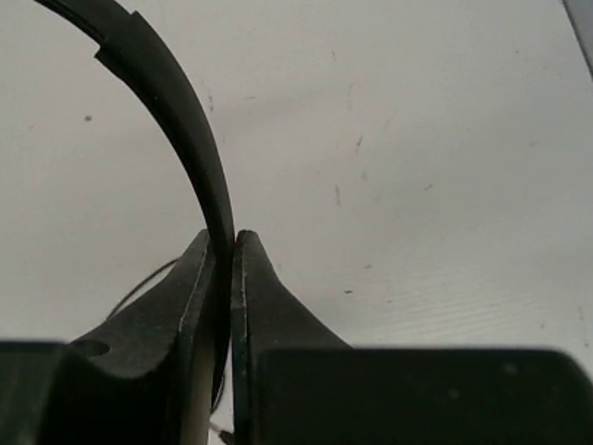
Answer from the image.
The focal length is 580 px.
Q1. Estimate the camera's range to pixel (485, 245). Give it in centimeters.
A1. roughly 39.1 centimeters

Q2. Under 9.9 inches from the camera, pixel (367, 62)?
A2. no

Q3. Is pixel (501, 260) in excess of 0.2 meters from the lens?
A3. yes

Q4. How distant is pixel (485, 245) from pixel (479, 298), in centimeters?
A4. roughly 3.5 centimeters

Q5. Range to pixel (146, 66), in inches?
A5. roughly 4.2 inches

